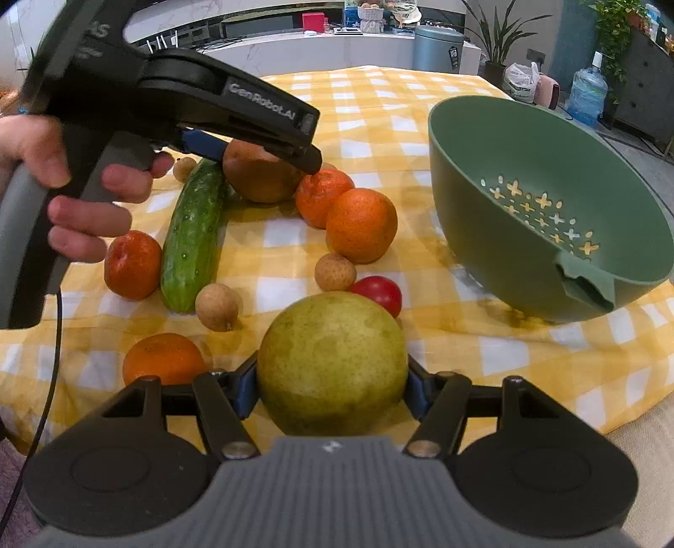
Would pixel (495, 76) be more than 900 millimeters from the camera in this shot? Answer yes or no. yes
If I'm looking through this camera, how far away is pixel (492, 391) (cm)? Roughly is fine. It's roughly 8 centimeters from the lens.
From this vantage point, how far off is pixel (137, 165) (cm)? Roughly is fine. About 13 centimeters.
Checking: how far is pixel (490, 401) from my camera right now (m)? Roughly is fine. Roughly 0.08 meters.
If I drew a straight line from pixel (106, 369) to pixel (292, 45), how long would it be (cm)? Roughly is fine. About 167 centimeters apart.
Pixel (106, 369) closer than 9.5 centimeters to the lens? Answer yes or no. no
